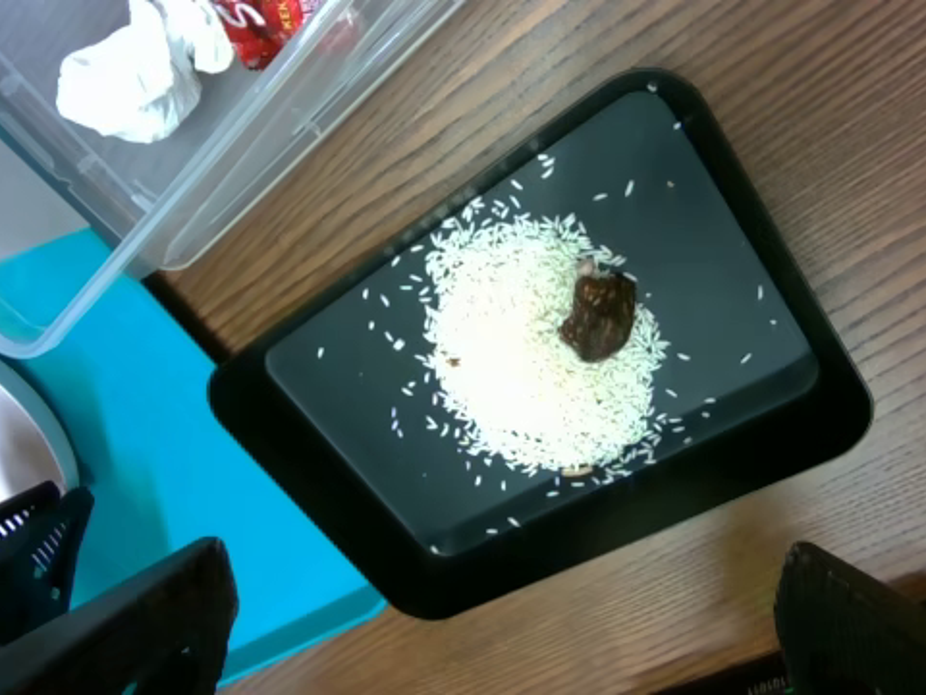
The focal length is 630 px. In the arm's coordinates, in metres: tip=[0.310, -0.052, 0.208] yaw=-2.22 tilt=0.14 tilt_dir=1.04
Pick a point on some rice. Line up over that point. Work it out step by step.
Rice: pixel (548, 408)
Where the gripper would land: (571, 221)
Offset right in the picture ≈ -0.007 m
Offset up in the picture ≈ -0.100 m
Picture right, in the arm's axes = (cos(yaw), sin(yaw)) = (cos(-2.22), sin(-2.22)) = (-0.605, -0.797)
Picture up, in the arm's axes = (-sin(yaw), cos(yaw)) = (0.797, -0.605)
Move = offset right × picture right + offset up × picture up = -0.007 × (-0.605, -0.797) + (-0.100) × (0.797, -0.605) = (-0.075, 0.066) m
Target = tip + move = (0.310, -0.052) + (-0.075, 0.066) = (0.235, 0.014) m
Length of the move = √((-0.075)² + 0.066²) = 0.100 m
Already lined up (within 0.02 m)? 0.100 ≥ 0.02, so no
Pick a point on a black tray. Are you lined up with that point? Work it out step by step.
Black tray: pixel (307, 408)
Where the gripper would land: (571, 221)
Offset right in the picture ≈ -0.144 m
Offset up in the picture ≈ -0.114 m
Picture right, in the arm's axes = (cos(yaw), sin(yaw)) = (cos(-2.22), sin(-2.22)) = (-0.605, -0.797)
Picture up, in the arm's axes = (-sin(yaw), cos(yaw)) = (0.797, -0.605)
Move = offset right × picture right + offset up × picture up = -0.144 × (-0.605, -0.797) + (-0.114) × (0.797, -0.605) = (-0.004, 0.184) m
Target = tip + move = (0.310, -0.052) + (-0.004, 0.184) = (0.306, 0.132) m
Length of the move = √((-0.004)² + 0.184²) = 0.184 m
Lined up (within 0.02 m)? 0.184 ≥ 0.02, so no
